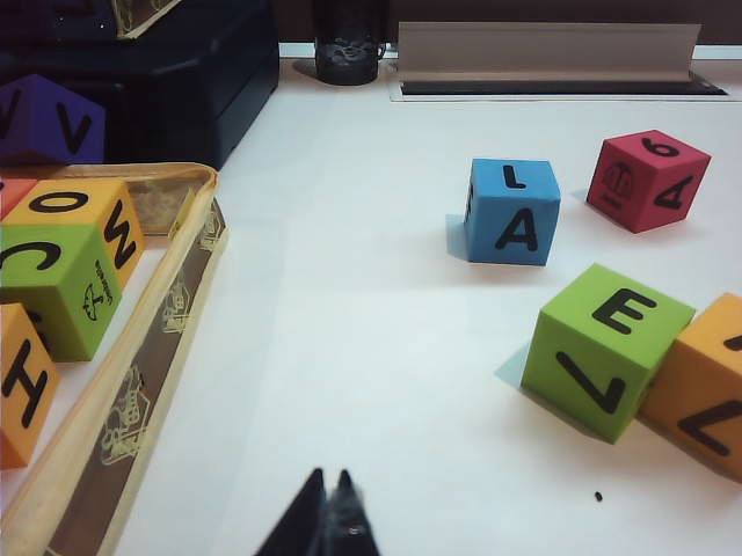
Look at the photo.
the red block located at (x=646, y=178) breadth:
7cm
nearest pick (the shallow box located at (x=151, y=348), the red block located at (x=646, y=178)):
the shallow box
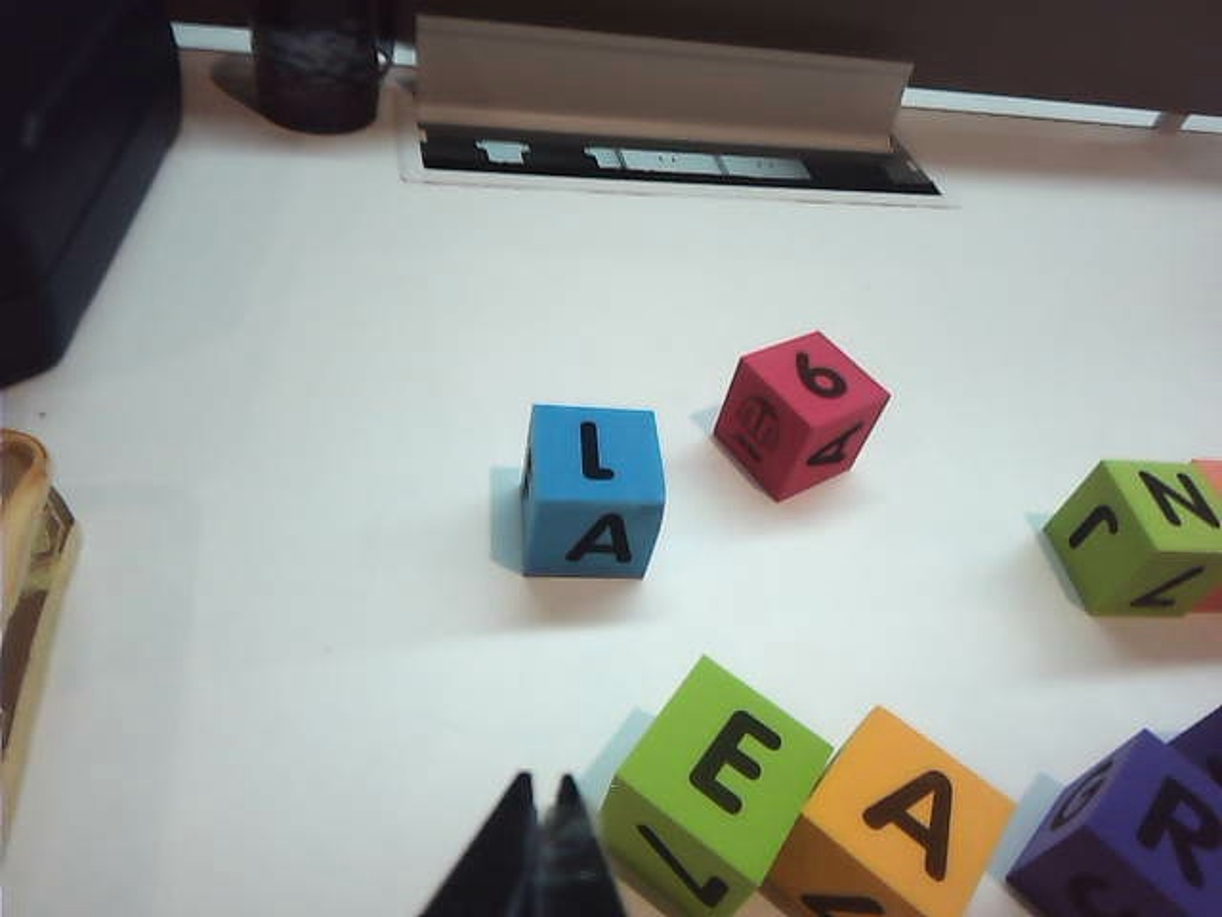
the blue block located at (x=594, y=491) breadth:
5cm
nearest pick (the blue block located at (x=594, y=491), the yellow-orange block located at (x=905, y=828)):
the yellow-orange block
